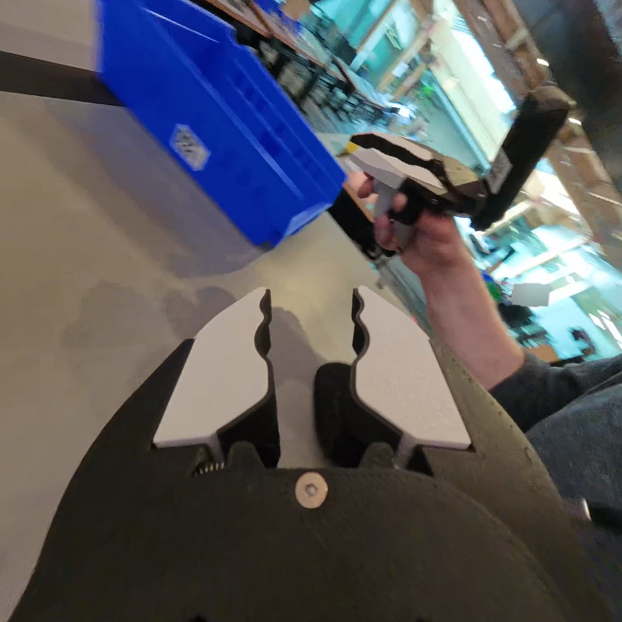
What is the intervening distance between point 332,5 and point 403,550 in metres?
6.823

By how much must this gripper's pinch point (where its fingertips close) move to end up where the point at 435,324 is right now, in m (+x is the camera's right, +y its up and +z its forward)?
(0.177, -0.030, 0.229)

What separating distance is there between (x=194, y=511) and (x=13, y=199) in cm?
27.6

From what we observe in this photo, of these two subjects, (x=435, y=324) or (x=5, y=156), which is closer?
(x=5, y=156)

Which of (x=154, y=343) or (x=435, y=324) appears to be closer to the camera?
(x=154, y=343)

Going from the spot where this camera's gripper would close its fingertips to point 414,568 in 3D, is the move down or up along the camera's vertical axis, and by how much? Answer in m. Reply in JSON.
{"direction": "down", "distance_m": 0.050}

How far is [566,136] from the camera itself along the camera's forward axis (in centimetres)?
389.4

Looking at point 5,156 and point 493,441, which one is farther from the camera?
point 5,156

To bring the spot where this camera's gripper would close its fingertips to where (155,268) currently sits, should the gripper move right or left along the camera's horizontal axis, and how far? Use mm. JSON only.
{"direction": "left", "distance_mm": 147}

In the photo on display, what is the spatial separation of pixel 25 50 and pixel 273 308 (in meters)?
0.353

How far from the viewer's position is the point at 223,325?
9.7 cm

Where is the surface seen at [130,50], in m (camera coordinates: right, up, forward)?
(-0.186, 0.267, 0.268)

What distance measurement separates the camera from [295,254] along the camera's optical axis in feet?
1.375

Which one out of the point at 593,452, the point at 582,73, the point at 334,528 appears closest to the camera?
the point at 334,528

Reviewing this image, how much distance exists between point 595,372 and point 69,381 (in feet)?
1.752

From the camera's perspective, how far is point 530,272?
4.883m

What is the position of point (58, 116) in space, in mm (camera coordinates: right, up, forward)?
(-241, 186, 250)

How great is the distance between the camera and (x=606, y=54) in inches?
97.63

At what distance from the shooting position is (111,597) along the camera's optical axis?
0.038 meters

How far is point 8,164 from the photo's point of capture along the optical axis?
0.202 meters

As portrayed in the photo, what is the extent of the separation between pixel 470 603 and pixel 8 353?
23.7 cm

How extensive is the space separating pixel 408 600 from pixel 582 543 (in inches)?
10.00

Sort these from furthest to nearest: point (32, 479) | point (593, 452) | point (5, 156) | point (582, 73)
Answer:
point (582, 73) > point (593, 452) > point (5, 156) > point (32, 479)

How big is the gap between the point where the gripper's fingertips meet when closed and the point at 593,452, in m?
0.289

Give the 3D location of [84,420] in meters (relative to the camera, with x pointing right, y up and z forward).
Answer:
(-0.144, -0.069, 0.166)

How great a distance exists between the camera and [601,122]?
274.7cm

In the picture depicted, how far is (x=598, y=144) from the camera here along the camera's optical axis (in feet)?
9.440
